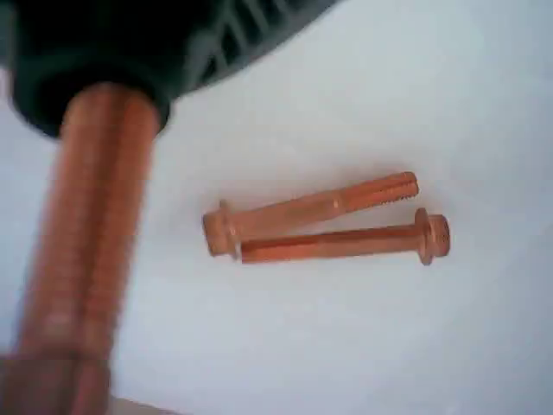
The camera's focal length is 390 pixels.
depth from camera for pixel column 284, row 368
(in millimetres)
182 millimetres
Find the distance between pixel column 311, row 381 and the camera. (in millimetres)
183 millimetres
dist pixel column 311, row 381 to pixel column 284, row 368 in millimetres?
14 millimetres
